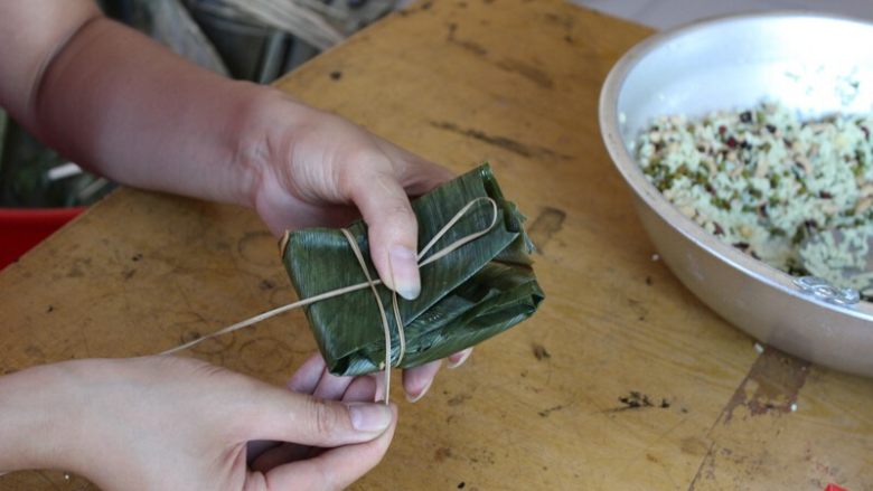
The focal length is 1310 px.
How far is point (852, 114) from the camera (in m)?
0.837
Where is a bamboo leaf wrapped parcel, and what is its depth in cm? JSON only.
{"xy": [446, 281], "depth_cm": 61.5}
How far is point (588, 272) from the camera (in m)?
0.756
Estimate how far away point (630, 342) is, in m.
0.716
